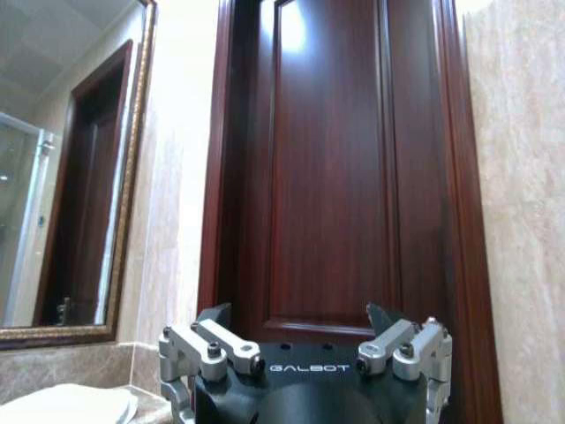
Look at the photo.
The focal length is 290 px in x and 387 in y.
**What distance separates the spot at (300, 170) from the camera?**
0.94 metres

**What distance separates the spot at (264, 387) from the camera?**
0.11 metres

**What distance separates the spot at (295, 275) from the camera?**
0.88 metres

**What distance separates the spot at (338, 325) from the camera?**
0.78 metres

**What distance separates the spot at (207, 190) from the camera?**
1.00 metres

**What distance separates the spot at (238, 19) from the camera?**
1.12 metres

